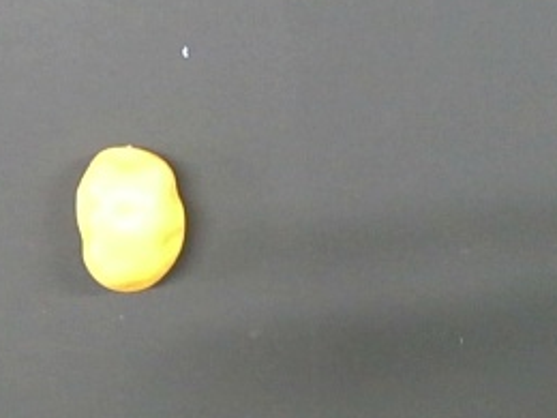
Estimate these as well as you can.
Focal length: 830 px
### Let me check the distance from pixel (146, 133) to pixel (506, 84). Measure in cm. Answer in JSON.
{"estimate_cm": 24.1}

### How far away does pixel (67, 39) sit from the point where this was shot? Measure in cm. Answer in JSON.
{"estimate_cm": 53.2}

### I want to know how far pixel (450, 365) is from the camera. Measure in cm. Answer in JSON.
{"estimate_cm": 60.8}

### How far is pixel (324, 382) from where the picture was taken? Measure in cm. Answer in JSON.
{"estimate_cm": 60.0}

